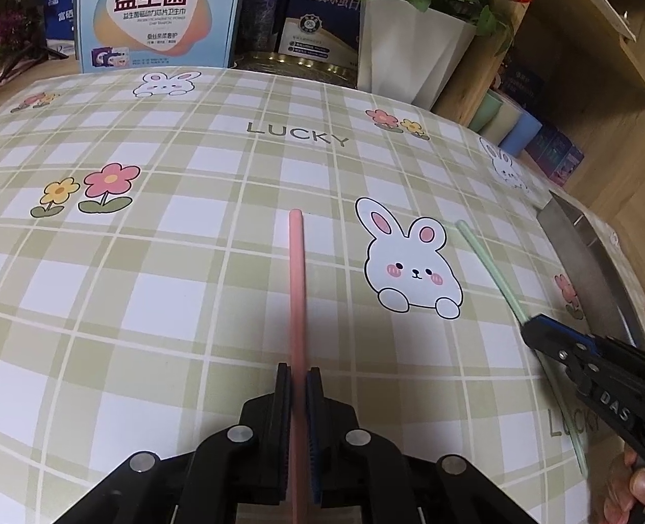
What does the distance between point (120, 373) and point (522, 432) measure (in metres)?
0.214

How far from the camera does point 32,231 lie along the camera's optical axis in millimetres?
129

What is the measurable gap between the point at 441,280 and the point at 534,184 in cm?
37.8

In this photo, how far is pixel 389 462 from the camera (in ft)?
0.208

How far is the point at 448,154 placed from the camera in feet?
1.116

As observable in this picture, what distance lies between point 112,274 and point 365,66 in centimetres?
44.5

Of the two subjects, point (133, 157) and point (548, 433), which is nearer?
point (548, 433)

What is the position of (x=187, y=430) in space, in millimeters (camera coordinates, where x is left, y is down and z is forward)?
(51, 64, 100)

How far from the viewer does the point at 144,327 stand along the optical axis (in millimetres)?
120

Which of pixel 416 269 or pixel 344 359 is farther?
pixel 416 269

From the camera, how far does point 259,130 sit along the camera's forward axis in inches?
9.88

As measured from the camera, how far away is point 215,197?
0.184 m

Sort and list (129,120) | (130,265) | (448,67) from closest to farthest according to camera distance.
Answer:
(130,265)
(129,120)
(448,67)

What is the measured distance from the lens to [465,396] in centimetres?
14.4

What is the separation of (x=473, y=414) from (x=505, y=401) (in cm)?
3.0

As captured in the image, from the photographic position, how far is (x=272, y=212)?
0.187 metres

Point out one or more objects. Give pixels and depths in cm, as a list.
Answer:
- pink chopstick (297, 283): 15.9 cm
- checked bunny tablecloth (144, 283): 13.4 cm
- white plant pot (410, 48): 33.9 cm

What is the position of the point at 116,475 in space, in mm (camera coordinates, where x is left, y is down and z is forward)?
(48, 49, 49)
